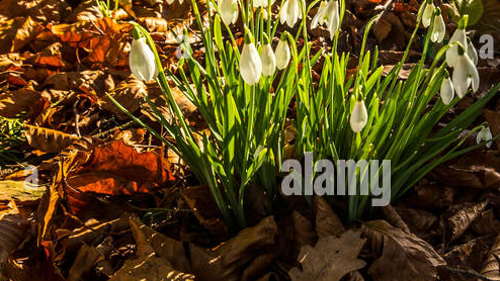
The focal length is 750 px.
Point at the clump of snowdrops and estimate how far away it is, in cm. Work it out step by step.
Position in the image: (301, 89)
Endpoints: (129, 64), (481, 114)
Apparent span = √((481 - 129)² + (114 - 64)²) = 356 px
Physical span ≈ 18.0 cm
Distance from the camera = focal length · physical span / apparent span = 750 · 18.0 / 356 = 37.9 cm
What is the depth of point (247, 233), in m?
0.382
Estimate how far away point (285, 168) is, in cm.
39.0
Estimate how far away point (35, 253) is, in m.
0.369
